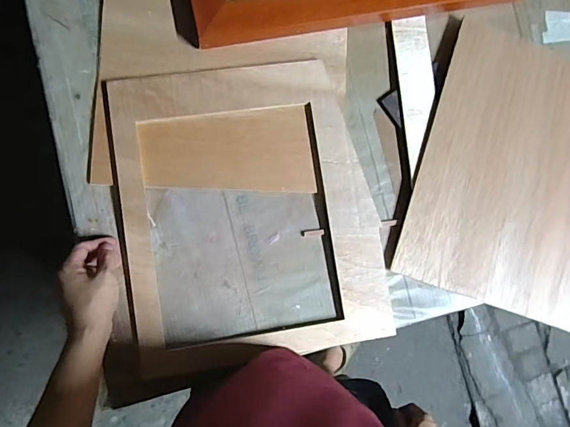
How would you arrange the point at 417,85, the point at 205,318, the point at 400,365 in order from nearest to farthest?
the point at 205,318, the point at 417,85, the point at 400,365

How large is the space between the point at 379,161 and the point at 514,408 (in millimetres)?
1178

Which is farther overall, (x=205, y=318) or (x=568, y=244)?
(x=568, y=244)

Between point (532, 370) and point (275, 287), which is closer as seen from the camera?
point (275, 287)

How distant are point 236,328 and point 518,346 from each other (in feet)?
4.03

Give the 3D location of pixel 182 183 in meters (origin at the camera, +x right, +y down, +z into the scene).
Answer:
(-0.145, -0.042, 0.613)

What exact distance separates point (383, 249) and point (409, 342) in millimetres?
890

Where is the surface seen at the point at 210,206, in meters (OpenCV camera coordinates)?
(-0.106, -0.010, 0.617)

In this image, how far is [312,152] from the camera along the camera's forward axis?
2.058 ft

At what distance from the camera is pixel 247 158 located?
63.1cm

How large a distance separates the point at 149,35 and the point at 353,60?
0.30 meters

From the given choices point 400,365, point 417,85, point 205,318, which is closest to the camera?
point 205,318

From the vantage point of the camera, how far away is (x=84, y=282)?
1.649 feet

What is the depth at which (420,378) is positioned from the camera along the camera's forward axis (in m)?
1.41

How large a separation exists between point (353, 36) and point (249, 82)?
6.91 inches

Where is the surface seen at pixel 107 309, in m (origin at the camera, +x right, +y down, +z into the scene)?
(-0.205, 0.112, 0.500)

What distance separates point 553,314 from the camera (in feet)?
2.12

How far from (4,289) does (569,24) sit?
157.1 centimetres

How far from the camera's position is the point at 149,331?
573mm

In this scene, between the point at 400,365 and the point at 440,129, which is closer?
the point at 440,129

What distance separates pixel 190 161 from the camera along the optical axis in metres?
0.61

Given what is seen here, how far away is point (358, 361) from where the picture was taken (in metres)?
1.38

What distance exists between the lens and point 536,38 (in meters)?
0.70
